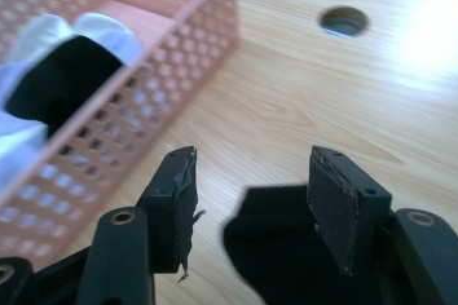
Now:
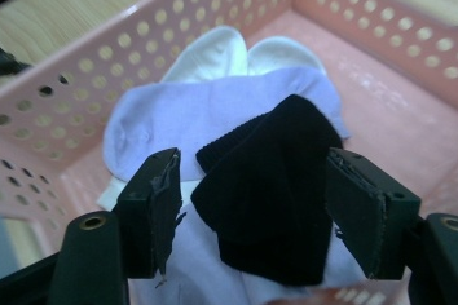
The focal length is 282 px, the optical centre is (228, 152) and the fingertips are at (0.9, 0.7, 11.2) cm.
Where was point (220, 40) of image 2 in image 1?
[48, 26]
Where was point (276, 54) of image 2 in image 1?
[93, 27]
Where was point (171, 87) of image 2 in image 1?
[15, 67]
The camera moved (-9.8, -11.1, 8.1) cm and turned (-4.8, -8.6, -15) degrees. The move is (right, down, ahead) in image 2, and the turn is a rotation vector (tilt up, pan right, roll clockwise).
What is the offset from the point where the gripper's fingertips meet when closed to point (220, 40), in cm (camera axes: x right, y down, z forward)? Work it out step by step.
In image 1: (48, 26)
Lens distortion: small
With the camera's turn undone = (48, 26) rotated by (4.8, 8.6, 15) degrees = (135, -30)
Disparity in x = 135 - 220 = -85 px
Pixels from centre = 135 - 228 = -93 px
Depth = (focal length · move right - pixels from centre · move ahead) / disparity = (282 · (-9.8) - (-93) · 8.1) / (-85) = (-2763.6 - (-753.3)) / (-85) = -2010.3 / (-85) = 23.7 cm
Right of the camera = (x - centre x) · depth / focal length = (220 - 228) · 23.7 / 282 = -0.7 cm
Down from the camera = (y - centre y) · depth / focal length = (40 - 152) · 23.7 / 282 = -9.4 cm
Offset = (right, down, depth) - fingertips = (-0.7, -9.4, 23.7) - (0.9, 0.7, 11.2) = (-1.6, -10.1, 12.5) cm
If I closed now, would that point be between the fingertips? no
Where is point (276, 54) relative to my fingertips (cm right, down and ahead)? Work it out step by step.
In image 1: (93, 27)
Lens distortion: small
With the camera's turn undone = (93, 27) rotated by (4.8, 8.6, 15) degrees = (176, -21)
Disparity in x = 176 - 276 = -100 px
Pixels from centre = 176 - 228 = -52 px
Depth = (focal length · move right - pixels from centre · move ahead) / disparity = (282 · (-9.8) - (-52) · 8.1) / (-100) = (-2763.6 - (-421.2)) / (-100) = -2342.4 / (-100) = 23.4 cm
Right of the camera = (x - centre x) · depth / focal length = (276 - 228) · 23.4 / 282 = 4.0 cm
Down from the camera = (y - centre y) · depth / focal length = (54 - 152) · 23.4 / 282 = -8.1 cm
Offset = (right, down, depth) - fingertips = (4.0, -8.1, 23.4) - (0.9, 0.7, 11.2) = (3.1, -8.8, 12.2) cm
If I closed now, would that point be between the fingertips? no
